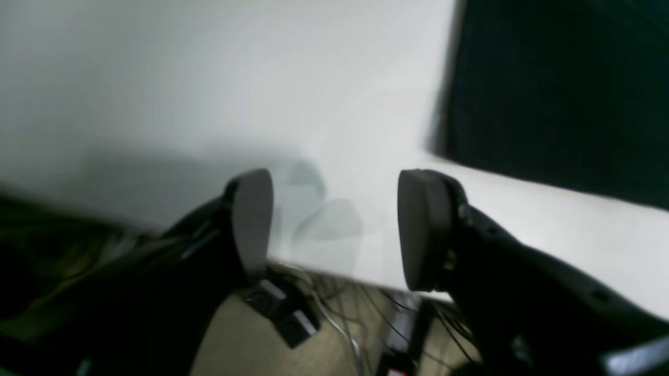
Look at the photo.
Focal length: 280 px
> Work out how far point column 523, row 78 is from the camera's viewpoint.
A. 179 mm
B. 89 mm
A.
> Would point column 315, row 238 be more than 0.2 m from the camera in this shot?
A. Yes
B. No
B.
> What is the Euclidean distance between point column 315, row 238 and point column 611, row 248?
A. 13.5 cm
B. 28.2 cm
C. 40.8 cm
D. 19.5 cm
D.
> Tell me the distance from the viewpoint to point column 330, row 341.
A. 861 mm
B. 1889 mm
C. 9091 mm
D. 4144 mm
A.
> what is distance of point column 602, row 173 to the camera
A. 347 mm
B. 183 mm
B.
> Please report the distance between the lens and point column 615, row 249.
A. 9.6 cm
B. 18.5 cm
B.
